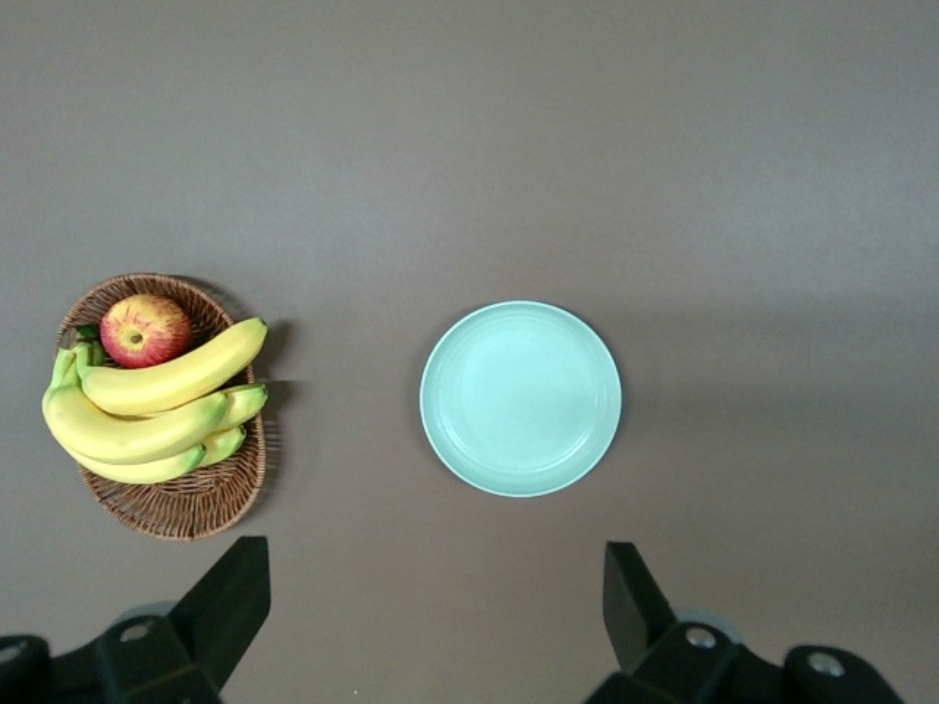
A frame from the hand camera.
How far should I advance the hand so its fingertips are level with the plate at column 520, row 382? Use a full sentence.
In the pointing direction, the distance still to close between the jaws and the plate at column 520, row 382 is 41.7 centimeters.
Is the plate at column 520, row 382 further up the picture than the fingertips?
Yes.
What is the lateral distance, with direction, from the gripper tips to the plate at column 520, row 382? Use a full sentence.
With respect to the gripper tips, the lateral displacement of the plate at column 520, row 382 is 5.6 centimeters to the right.
